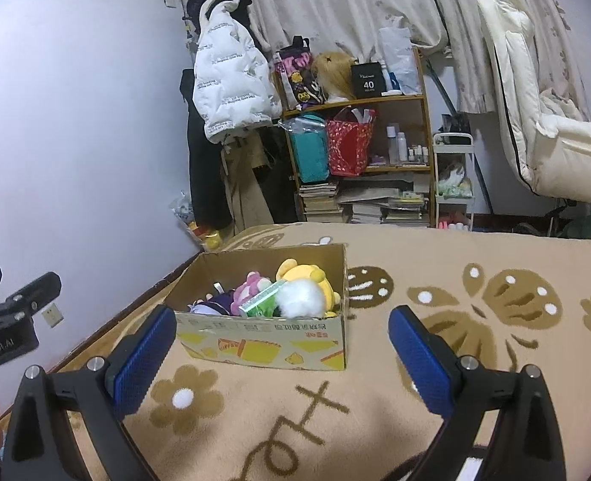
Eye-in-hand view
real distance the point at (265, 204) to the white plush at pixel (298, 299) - 44.6 inches
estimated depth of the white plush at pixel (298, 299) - 10.8 inches
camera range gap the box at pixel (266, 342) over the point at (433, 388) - 9.3 inches
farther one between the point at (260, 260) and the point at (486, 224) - The point at (486, 224)
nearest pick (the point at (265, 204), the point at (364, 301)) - The point at (364, 301)
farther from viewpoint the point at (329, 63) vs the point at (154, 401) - The point at (329, 63)
